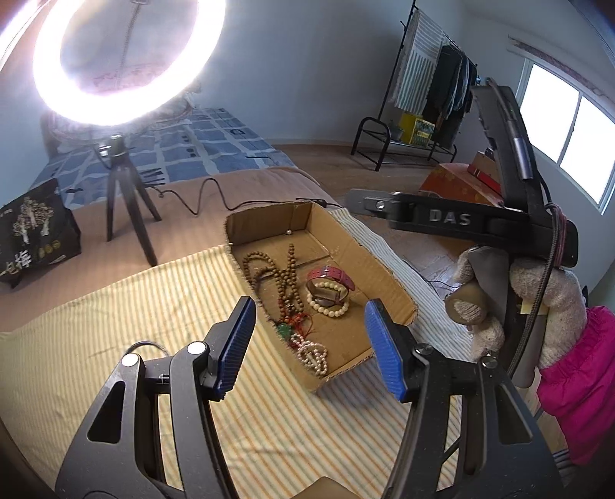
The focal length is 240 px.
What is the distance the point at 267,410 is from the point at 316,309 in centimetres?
14.8

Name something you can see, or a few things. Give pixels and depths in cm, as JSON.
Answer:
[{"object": "striped cloth", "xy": [115, 326], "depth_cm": 21.4}]

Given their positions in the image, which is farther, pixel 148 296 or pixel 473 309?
pixel 148 296

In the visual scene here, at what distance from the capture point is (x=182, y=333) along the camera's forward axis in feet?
0.797

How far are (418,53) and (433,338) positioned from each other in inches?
81.14

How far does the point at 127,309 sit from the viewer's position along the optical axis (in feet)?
0.783

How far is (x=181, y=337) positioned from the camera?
23.9 centimetres

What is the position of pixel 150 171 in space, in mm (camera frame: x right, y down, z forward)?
(-441, -201, 536)

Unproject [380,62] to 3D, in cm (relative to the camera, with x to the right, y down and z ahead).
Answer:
(66.1, -164.7, 163.5)

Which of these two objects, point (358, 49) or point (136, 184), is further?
point (358, 49)

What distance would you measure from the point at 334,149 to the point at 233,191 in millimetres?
1673

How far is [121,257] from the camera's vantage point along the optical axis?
0.301 meters

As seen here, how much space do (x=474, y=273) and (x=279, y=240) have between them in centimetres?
30.7

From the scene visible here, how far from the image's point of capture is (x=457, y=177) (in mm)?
1300

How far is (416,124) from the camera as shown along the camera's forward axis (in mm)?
1780

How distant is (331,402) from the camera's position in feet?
0.727

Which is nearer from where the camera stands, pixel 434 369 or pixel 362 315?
pixel 434 369

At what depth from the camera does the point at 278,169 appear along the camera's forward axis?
63.1 cm
